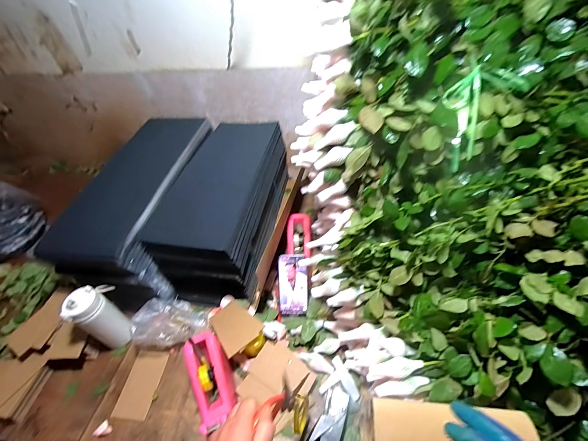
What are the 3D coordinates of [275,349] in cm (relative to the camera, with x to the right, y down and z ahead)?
(-4.5, 30.4, 68.7)

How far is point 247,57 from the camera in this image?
853 millimetres

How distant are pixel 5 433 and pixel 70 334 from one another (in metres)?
0.231

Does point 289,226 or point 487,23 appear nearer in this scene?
point 487,23

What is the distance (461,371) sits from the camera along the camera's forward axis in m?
0.463

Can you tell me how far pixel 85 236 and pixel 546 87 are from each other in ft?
3.623

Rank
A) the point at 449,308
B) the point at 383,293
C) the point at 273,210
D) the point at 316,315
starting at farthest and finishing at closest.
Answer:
the point at 273,210 > the point at 316,315 > the point at 383,293 > the point at 449,308

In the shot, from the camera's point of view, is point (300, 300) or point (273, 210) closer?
point (300, 300)

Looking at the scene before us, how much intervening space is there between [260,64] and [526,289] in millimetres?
833

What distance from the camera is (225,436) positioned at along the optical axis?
0.365 metres

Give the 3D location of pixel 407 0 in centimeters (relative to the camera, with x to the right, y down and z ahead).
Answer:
(20.0, -38.8, 51.4)

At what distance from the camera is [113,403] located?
666 mm

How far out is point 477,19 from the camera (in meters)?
0.541

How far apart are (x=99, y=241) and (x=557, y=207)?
1066 millimetres

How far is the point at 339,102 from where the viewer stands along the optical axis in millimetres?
575

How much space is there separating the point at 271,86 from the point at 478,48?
55.7cm

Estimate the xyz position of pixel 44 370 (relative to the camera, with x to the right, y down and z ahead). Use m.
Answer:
(-0.612, 0.369, 0.716)

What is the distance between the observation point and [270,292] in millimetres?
806

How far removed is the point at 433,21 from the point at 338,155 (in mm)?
284

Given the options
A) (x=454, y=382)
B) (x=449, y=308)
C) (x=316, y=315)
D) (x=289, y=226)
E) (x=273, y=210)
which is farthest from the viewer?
(x=273, y=210)

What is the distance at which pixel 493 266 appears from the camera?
0.535m

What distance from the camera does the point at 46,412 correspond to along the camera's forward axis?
684 millimetres
